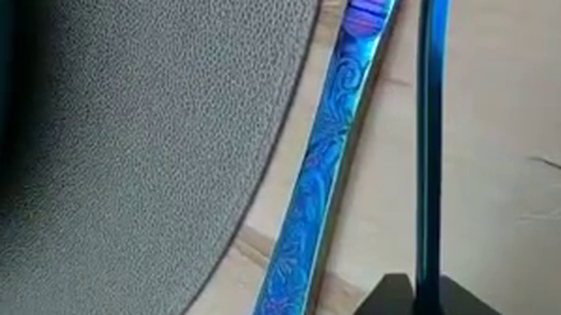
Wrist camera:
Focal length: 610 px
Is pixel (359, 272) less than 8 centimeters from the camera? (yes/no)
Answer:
no
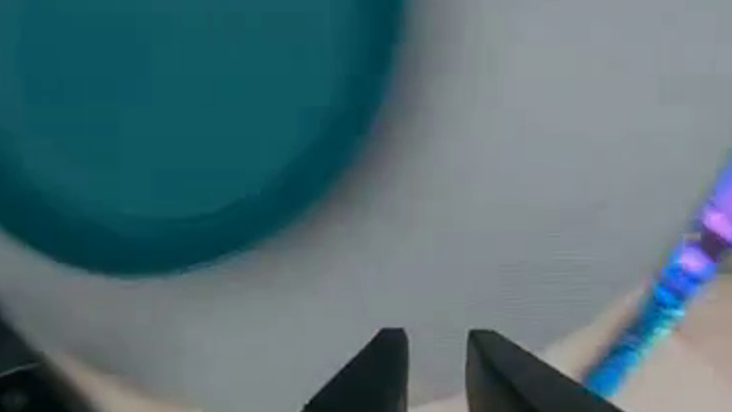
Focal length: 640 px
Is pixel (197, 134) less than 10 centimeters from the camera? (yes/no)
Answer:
no
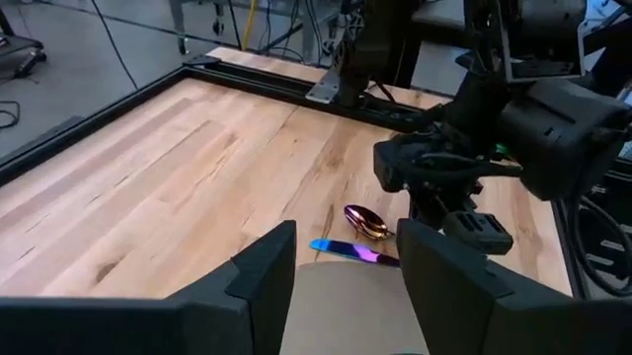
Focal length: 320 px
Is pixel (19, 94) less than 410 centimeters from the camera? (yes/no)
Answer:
yes
